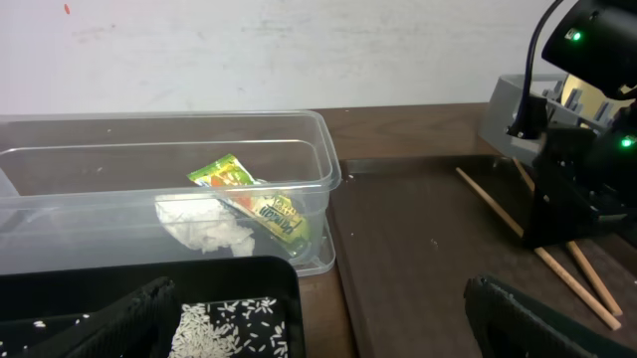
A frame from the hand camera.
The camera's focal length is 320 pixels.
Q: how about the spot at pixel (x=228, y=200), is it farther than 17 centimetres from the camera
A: Yep.
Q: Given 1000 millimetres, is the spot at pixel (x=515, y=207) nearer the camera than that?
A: Yep.
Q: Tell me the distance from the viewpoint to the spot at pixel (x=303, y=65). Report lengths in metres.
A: 0.559 metres.
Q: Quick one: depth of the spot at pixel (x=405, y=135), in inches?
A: 21.1 inches.
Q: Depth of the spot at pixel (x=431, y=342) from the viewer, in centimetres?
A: 24.2 centimetres.
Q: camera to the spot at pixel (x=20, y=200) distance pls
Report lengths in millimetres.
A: 209 millimetres.
